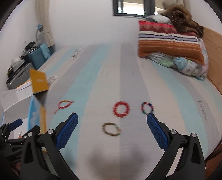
depth to pixel (126, 42) (mm): 1024
distance pixel (126, 42) to pixel (176, 72) (mm): 751
camera-to-pixel (167, 114) distance (mm): 311
pixel (116, 153) z distance from camera (mm): 220
pixel (59, 140) z-depth (mm): 58
measured depth of pixel (176, 72) (mm): 595
